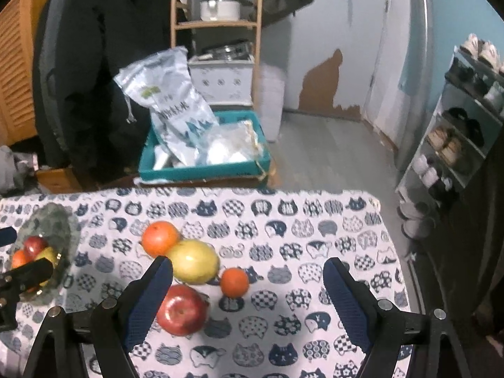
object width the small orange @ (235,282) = 4.3 cm.
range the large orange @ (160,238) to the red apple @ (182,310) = 12.1 cm.
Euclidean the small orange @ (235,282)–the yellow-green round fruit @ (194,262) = 6.4 cm.
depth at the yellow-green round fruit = 29.0 cm.
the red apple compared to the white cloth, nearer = The red apple.
